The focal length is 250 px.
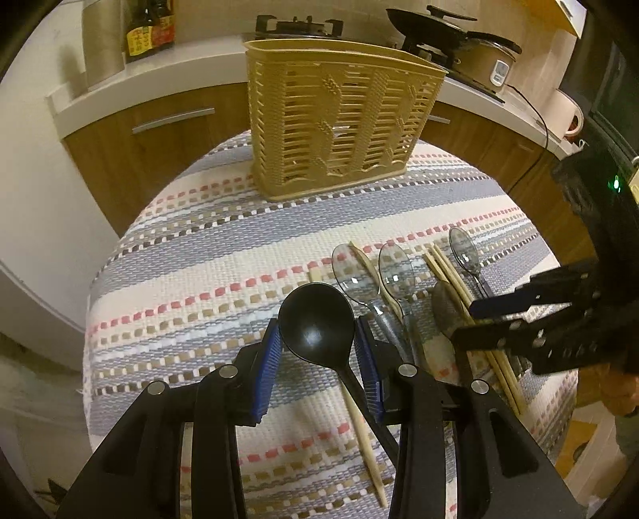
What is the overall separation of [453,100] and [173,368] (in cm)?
60.0

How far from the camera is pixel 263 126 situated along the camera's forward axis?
161mm

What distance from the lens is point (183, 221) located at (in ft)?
0.674

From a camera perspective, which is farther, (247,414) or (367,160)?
(367,160)

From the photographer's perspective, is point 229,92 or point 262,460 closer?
point 262,460

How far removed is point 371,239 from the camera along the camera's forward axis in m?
0.219

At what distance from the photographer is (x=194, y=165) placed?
250 mm

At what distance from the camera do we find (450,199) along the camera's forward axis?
26.9 cm

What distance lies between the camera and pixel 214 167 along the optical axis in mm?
248

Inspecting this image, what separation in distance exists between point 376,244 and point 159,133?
1.214ft

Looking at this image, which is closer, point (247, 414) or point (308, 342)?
point (247, 414)

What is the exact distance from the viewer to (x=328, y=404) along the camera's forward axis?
5.70 inches

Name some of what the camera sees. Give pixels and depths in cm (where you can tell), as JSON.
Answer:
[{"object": "white counter", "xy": [157, 76]}, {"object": "single chopstick", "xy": [362, 431], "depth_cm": 13.5}, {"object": "striped woven cloth", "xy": [200, 260], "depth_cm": 18.8}, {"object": "black spoon", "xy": [316, 321], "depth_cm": 10.9}, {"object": "tan slotted utensil basket", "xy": [340, 124], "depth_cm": 17.7}]

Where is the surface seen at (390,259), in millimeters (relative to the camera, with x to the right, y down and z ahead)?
(62, -5, 209)

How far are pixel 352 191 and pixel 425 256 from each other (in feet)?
0.330

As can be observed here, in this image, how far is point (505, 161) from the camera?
22.60 inches

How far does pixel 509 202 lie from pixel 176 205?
0.463 metres

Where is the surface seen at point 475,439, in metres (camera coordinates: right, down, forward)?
(0.043, 0.049, 0.045)
